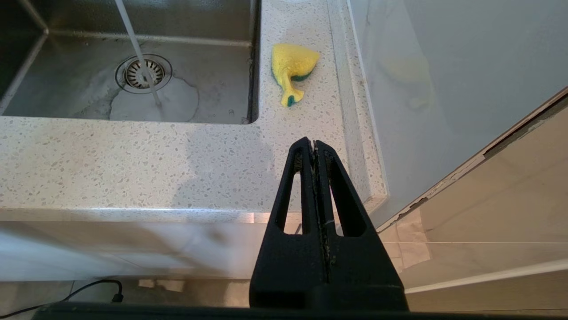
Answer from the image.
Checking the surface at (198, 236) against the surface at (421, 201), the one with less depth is the surface at (421, 201).
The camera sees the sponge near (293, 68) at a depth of 338 mm.
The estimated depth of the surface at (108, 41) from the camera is 637 mm.
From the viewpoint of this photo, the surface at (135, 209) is 261 mm away.
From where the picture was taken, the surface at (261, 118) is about 324 mm away.
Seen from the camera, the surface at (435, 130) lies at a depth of 195 mm.
